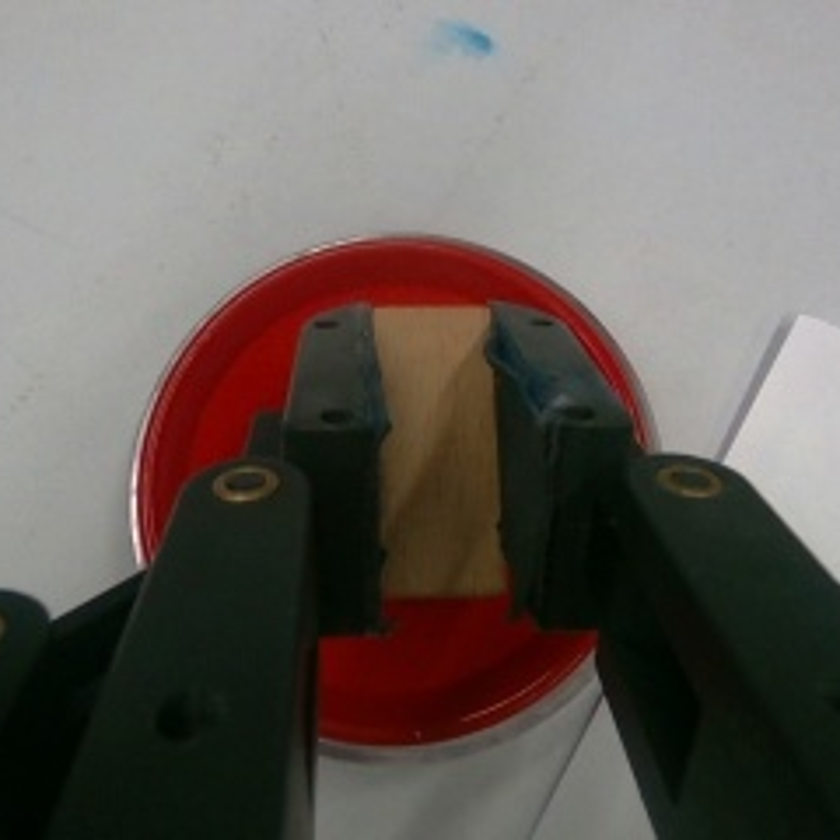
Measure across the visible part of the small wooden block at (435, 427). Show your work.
Physical span ≈ 3.6 cm
Opposite edges: (429, 310), (446, 596)
Apparent span = √((446 − 429)² + (596 − 310)²) = 287 px
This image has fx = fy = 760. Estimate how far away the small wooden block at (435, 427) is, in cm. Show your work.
Depth = focal length × physical span / apparent span = 760 × 3.6 / 287 = 9.5 cm
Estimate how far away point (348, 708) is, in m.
0.104
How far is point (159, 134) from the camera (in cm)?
14.7
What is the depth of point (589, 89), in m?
0.143
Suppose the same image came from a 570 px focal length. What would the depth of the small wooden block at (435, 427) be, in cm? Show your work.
Depth = focal length × physical span / apparent span = 570 × 3.6 / 287 = 7.1 cm
